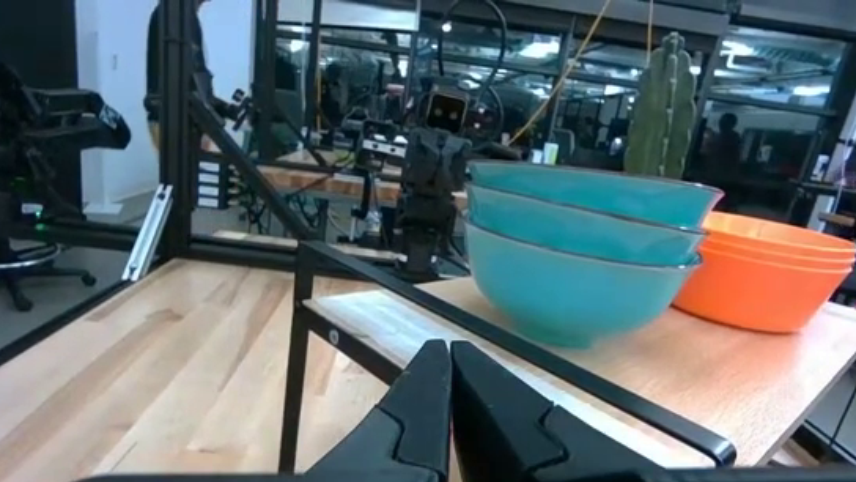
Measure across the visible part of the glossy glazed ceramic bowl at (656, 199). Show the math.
True span: about 10.2 cm
Edge pixels: (471, 171), (711, 209)
Span in the image = sqrt((711 - 471)^2 + (209 - 171)^2) = 243 px
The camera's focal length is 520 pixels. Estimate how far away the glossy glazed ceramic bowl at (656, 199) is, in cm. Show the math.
Depth = focal length * true span / span in the image = 520 * 10.2 / 243 = 21.8 cm
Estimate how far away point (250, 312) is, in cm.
61.0
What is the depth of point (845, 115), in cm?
394.0
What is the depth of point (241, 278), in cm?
72.0
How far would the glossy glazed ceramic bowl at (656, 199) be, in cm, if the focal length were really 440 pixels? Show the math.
Depth = focal length * true span / span in the image = 440 * 10.2 / 243 = 18.5 cm
